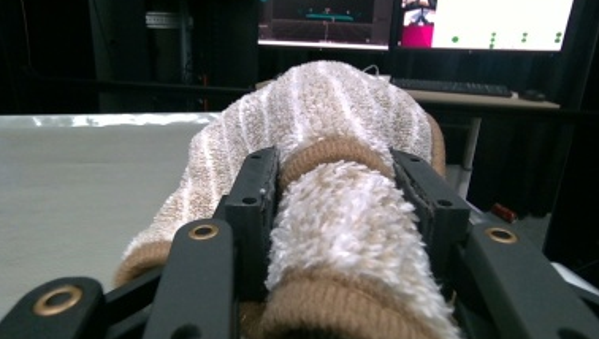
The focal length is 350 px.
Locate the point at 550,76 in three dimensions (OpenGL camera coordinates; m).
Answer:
(1.003, 0.371, -1.349)

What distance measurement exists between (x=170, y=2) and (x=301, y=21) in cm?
80.4

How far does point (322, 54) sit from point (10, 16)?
1155 mm

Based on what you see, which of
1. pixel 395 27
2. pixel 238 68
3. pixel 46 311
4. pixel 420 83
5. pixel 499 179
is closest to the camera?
pixel 46 311

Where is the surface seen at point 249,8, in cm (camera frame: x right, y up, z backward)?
(-21.3, 68.9, -146.6)

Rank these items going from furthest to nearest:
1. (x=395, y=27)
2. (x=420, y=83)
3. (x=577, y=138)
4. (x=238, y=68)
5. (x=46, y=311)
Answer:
(x=238, y=68) → (x=395, y=27) → (x=420, y=83) → (x=577, y=138) → (x=46, y=311)

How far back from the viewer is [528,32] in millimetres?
1250

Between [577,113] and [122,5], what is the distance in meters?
1.589

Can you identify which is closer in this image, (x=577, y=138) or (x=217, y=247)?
(x=217, y=247)

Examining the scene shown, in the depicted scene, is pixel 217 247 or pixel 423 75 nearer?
pixel 217 247

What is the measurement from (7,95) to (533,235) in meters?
2.395

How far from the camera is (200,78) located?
6.517 ft

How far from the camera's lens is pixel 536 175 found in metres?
1.810

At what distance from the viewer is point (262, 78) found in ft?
5.099

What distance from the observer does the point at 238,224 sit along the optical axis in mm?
77

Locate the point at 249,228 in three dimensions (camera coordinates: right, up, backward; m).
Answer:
(-0.011, -0.013, -0.077)

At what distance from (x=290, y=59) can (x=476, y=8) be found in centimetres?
77.0

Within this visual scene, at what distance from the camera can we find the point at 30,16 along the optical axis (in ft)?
4.014

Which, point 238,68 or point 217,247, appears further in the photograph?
point 238,68

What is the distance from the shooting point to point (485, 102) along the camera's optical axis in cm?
102.0

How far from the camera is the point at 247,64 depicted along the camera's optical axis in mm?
1564

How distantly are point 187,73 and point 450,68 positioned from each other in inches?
54.90

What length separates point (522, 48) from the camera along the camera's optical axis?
127.6 cm
